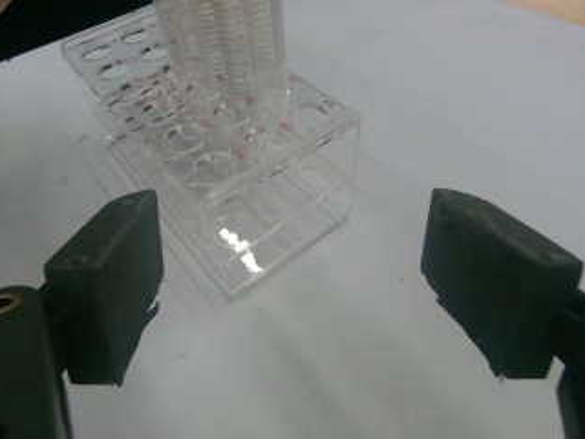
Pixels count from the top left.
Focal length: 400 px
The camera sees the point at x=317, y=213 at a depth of 22.4 cm.
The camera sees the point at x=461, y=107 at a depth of 27.9 cm.
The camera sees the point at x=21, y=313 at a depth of 6.2 cm.
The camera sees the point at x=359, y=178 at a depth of 24.2 cm.
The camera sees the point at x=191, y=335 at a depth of 18.4 cm.
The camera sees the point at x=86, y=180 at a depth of 24.5 cm.
